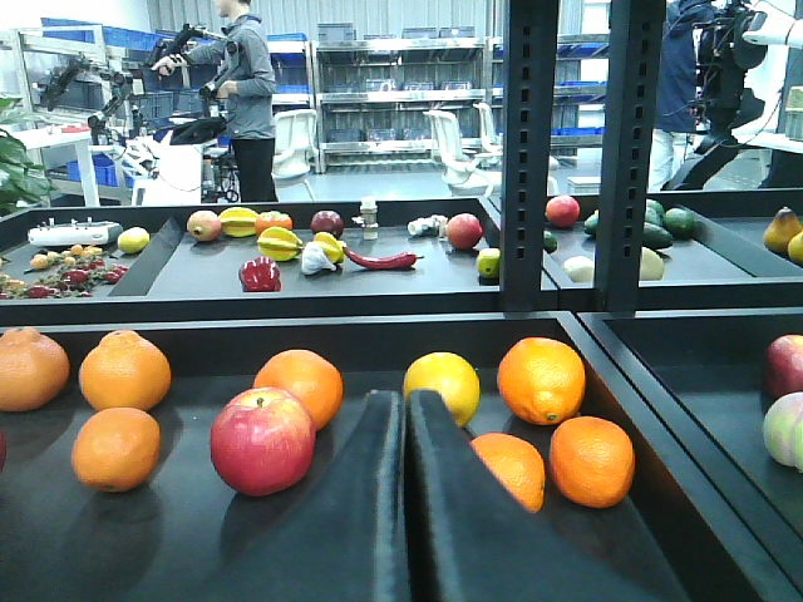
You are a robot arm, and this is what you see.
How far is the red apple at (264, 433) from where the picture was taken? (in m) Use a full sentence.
The red apple at (264, 433) sits 0.571 metres from the camera.
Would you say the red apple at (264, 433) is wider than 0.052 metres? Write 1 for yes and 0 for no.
1
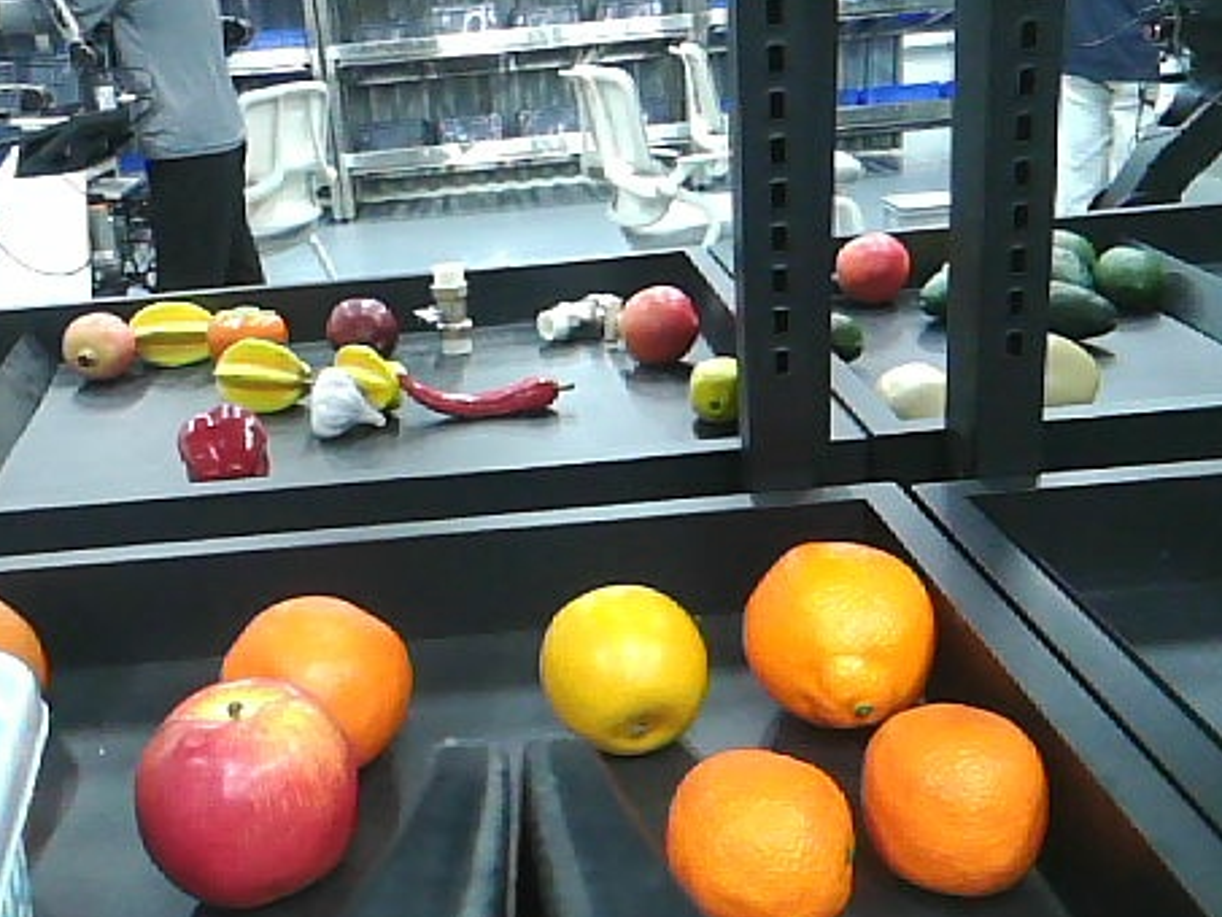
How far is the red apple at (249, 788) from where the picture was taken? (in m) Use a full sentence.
The red apple at (249, 788) sits 0.572 metres from the camera.
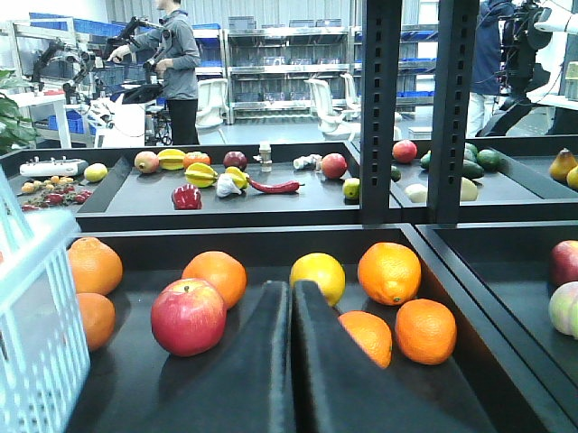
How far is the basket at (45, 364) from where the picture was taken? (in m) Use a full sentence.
The basket at (45, 364) sits 0.399 metres from the camera.
